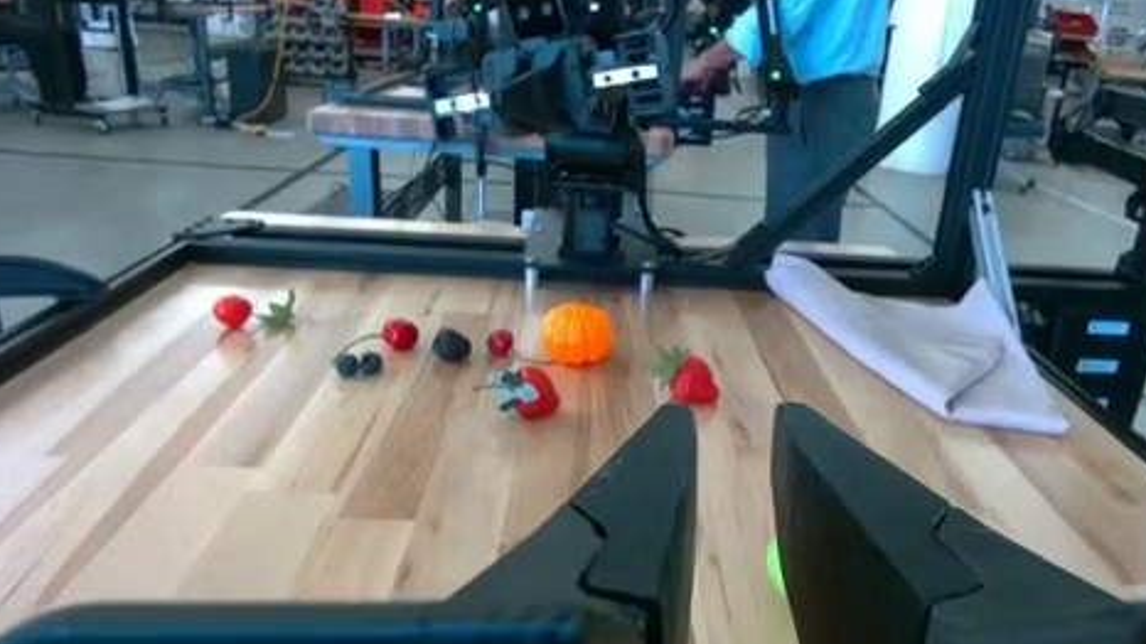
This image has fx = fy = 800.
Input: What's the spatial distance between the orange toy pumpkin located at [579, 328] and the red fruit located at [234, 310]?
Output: 25.8 cm
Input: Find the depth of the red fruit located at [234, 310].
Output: 58.6 cm
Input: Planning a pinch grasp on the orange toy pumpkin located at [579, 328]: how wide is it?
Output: 4.9 cm
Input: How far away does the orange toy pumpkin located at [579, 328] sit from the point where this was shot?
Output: 57.0 cm
